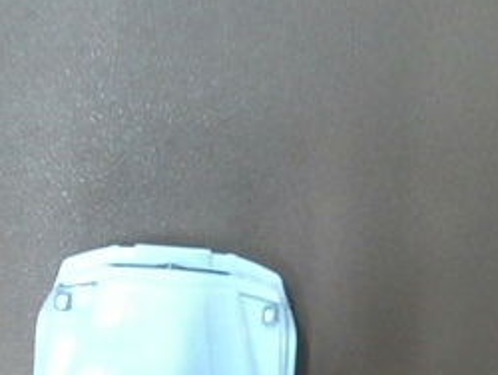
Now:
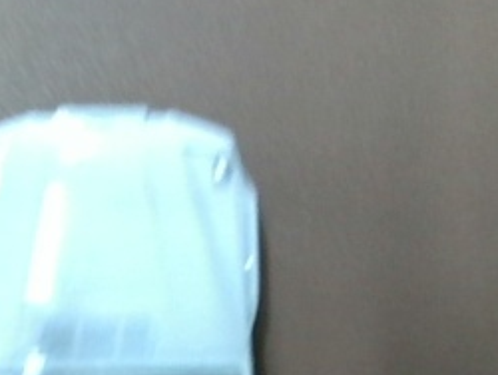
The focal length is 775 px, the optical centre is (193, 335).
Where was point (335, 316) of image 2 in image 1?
[378, 337]
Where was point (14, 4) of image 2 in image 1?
[105, 54]
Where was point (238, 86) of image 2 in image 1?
[300, 129]
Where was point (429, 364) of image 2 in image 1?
out of view
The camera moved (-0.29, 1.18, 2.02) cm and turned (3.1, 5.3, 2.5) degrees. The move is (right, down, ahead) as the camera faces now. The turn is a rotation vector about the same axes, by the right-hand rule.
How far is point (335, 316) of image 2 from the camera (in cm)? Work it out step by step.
Match in image 1: (378, 337)
Lens distortion: small
Without the rotation = (378, 337) rotated by (-3.1, -5.3, -2.5) degrees = (305, 372)
Disparity in y = 372 - 316 = 56 px
Pixels from centre = 372 - 335 = 37 px
Depth = (focal length · move down - pixels from centre · move ahead) / disparity = (775 · 1.18 - 37 · 2.02) / 56 = (914.5 - 74.74) / 56 = 839.76 / 56 = 15.0 cm
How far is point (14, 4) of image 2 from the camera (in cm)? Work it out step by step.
Match in image 1: (105, 54)
Lens distortion: small
Without the rotation = (105, 54) rotated by (-3.1, -5.3, -2.5) degrees = (22, 102)
Disparity in y = 102 - 4 = 98 px
Pixels from centre = 102 - 335 = -233 px
Depth = (focal length · move down - pixels from centre · move ahead) / disparity = (775 · 1.18 - (-233) · 2.02) / 98 = (914.5 - (-470.66)) / 98 = 1385.16 / 98 = 14.1 cm
